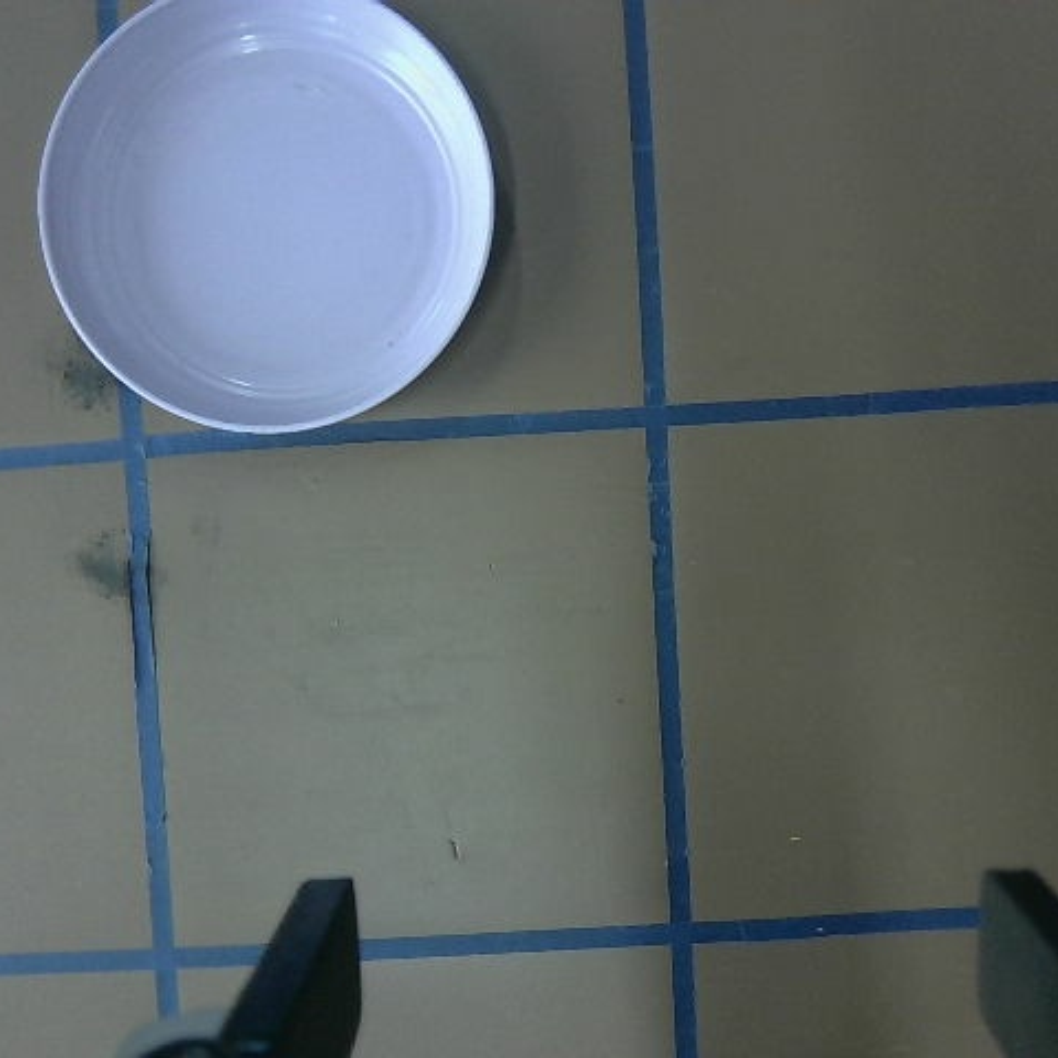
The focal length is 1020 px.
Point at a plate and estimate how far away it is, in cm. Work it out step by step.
Position in the image: (267, 210)
Endpoints: (38, 217), (494, 217)
Size in the image = 494 − 38 = 456 px
True size ≈ 19.9 cm
Depth = focal length × true size / size in the image = 1020 × 19.9 / 456 = 44.5 cm
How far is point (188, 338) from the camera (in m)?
0.463
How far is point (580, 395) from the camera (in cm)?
46.7
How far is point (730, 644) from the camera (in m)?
0.469
